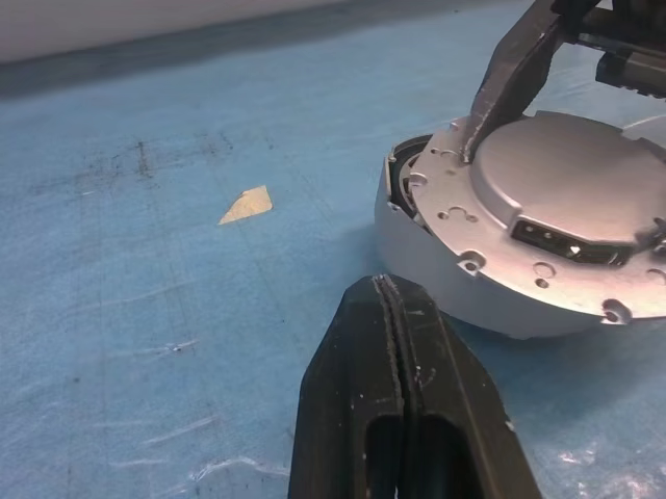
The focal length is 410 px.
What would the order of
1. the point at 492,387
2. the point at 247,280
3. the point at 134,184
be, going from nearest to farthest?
the point at 492,387
the point at 247,280
the point at 134,184

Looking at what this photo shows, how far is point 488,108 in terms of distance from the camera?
0.487 feet

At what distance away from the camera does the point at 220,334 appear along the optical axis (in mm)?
149

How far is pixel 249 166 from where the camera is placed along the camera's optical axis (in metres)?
0.240

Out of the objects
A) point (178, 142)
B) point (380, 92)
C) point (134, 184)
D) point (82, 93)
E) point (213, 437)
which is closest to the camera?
point (213, 437)

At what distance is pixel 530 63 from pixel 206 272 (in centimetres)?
14.8

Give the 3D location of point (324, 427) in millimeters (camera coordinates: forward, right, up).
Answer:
(58, -1, -25)

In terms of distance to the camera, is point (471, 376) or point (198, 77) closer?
point (471, 376)

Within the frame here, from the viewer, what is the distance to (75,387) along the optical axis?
13.7 centimetres

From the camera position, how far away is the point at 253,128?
10.95 inches

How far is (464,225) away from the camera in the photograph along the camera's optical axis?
0.118m

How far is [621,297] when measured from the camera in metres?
0.105

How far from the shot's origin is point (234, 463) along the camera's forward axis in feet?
0.377

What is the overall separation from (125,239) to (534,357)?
0.180 m

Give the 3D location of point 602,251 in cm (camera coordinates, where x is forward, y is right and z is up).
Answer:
(11.0, 7.2, 0.0)

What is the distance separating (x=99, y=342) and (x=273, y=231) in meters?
0.083

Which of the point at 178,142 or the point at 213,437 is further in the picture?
the point at 178,142

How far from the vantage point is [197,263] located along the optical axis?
179mm

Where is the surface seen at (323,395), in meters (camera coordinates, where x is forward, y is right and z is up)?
(0.064, -0.002, -0.022)

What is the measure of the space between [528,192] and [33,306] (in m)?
0.190

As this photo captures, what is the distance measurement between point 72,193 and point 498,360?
0.237 meters

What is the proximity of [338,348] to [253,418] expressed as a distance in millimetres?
68

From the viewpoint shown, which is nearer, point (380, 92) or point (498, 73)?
point (498, 73)
